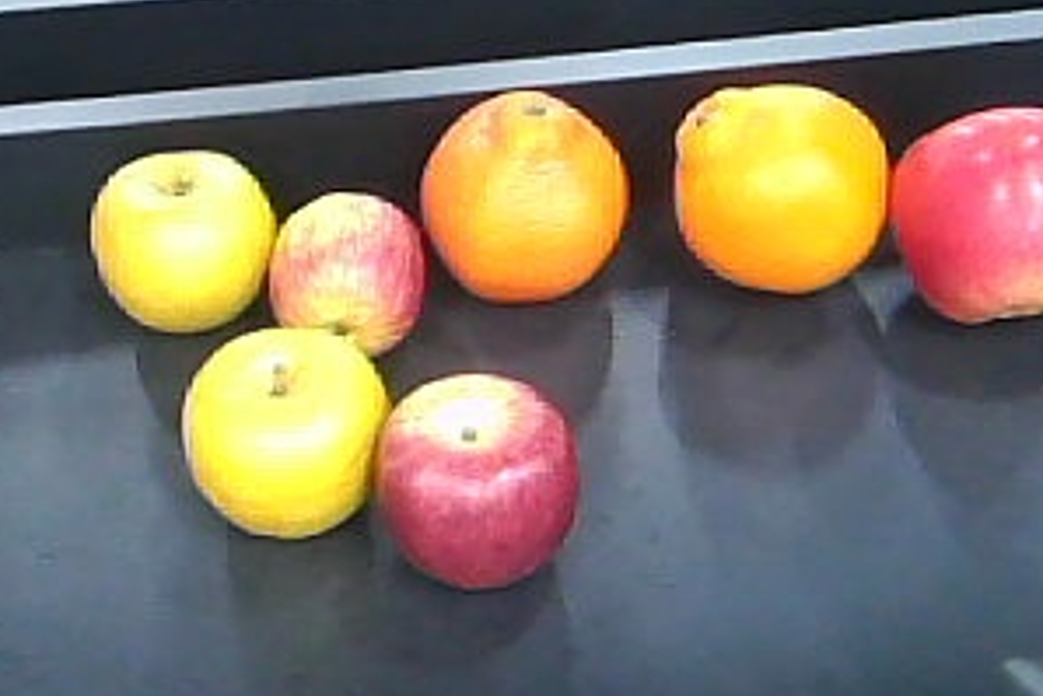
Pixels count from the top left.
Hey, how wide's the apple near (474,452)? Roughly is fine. 7 cm.
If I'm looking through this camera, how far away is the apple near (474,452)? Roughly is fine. 63 cm.
